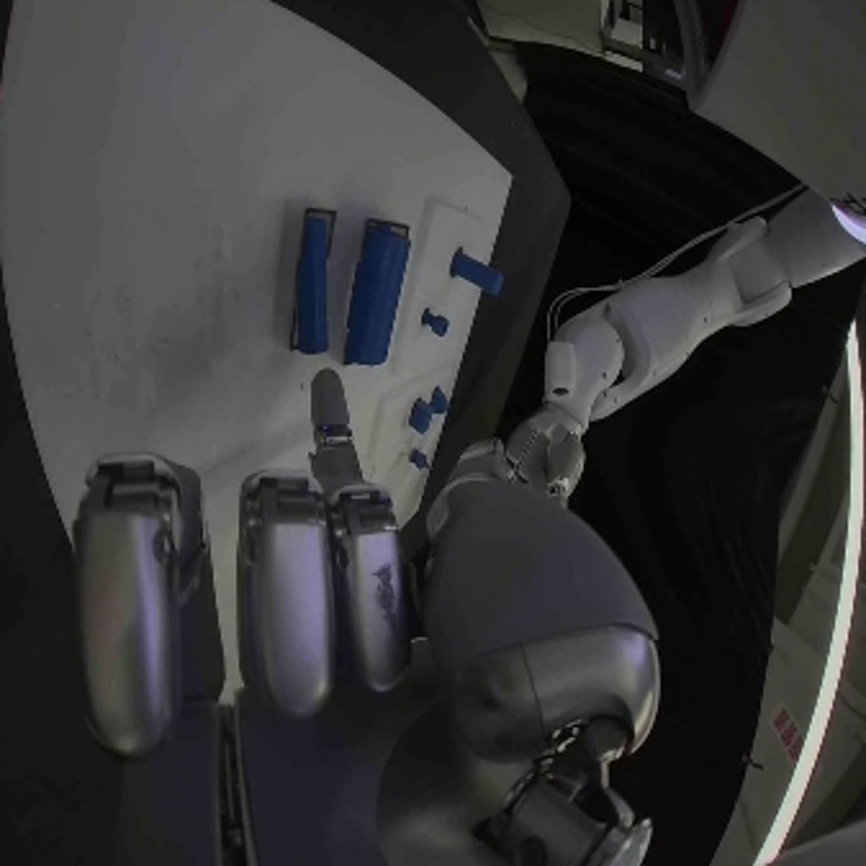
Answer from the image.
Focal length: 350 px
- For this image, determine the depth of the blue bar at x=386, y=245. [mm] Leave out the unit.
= 167
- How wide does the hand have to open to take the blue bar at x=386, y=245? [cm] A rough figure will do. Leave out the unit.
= 3
